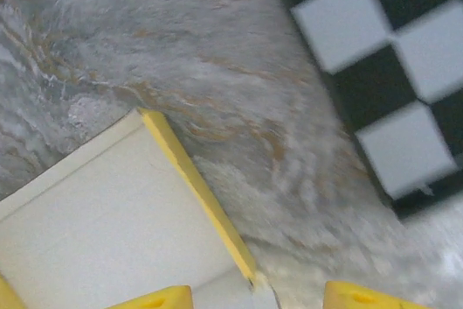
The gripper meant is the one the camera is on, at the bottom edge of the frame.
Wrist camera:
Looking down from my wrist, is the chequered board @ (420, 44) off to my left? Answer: no
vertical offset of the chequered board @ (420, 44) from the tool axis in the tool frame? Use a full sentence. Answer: For the arm to point straight at the chequered board @ (420, 44), its up/down shift in the gripper frame is 0.056 meters up.
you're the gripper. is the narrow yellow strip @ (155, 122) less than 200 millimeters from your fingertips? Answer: yes
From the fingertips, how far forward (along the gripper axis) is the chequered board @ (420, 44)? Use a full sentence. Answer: To be level with the chequered board @ (420, 44), the gripper must still advance 0.128 meters.
